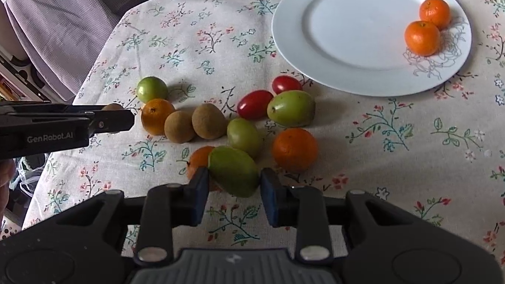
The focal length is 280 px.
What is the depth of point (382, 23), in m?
0.235
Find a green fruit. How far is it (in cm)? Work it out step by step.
Pixel: (231, 167)
Edges: (212, 150), (255, 190)
Apparent span = √((255 − 212)² + (190 − 150)²) = 59 px
True span ≈ 3.2 cm
Distance = focal length × true span / apparent span = 280 × 3.2 / 59 = 15.2 cm
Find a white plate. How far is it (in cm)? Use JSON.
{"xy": [338, 27], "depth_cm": 25.1}
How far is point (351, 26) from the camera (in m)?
0.245
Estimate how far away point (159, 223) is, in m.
0.071
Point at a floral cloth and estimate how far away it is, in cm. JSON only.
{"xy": [449, 152], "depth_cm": 14.4}
